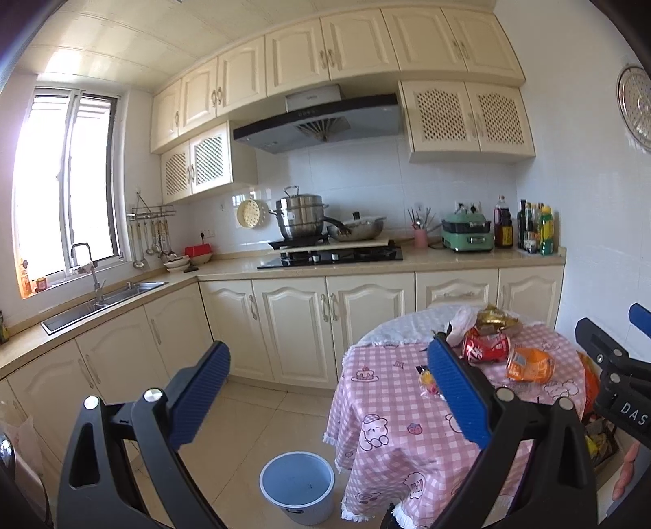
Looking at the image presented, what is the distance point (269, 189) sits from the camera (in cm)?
171.7

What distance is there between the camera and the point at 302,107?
115.2cm

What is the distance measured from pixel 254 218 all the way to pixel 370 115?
1.11 metres

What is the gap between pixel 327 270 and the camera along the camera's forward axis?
3.726 feet

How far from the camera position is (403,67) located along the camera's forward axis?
35.94 inches

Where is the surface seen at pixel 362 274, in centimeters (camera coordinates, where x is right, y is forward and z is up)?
(15.4, 109.8, -1.3)

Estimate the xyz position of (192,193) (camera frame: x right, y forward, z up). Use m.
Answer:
(-0.966, 1.547, 0.561)

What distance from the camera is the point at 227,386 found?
1494 mm

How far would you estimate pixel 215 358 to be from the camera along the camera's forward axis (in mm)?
100

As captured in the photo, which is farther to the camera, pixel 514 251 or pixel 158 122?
pixel 158 122

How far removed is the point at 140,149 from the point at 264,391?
200.1cm

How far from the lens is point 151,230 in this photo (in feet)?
5.06

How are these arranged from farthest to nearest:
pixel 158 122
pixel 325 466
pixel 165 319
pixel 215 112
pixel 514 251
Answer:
pixel 158 122 > pixel 215 112 > pixel 165 319 > pixel 514 251 > pixel 325 466

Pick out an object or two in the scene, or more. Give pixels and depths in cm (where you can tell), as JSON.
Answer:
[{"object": "red packet", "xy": [486, 347], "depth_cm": 41.7}, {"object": "blue bin", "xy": [299, 490]}, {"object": "sink", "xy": [106, 302]}]

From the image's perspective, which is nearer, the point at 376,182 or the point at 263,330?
the point at 263,330

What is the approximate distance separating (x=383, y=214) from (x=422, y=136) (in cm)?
57.1

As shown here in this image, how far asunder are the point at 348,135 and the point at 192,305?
4.619ft

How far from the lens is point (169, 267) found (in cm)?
158.5
